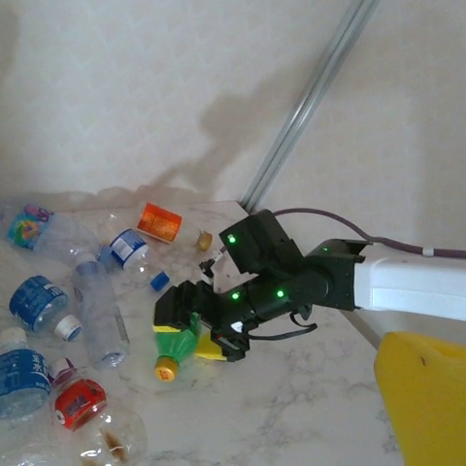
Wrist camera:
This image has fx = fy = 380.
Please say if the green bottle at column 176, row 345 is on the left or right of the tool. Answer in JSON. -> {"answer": "left"}
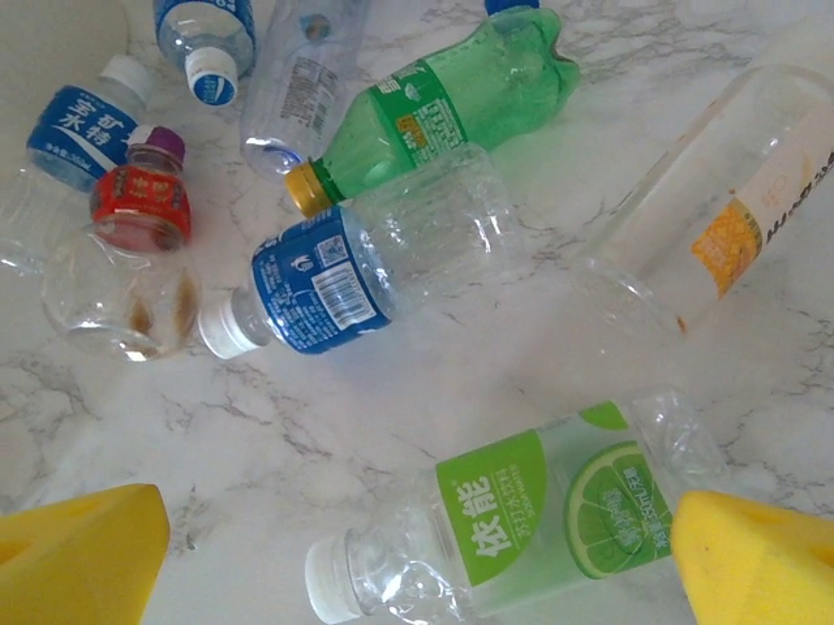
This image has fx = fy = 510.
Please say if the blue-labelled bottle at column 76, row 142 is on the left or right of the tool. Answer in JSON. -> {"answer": "left"}
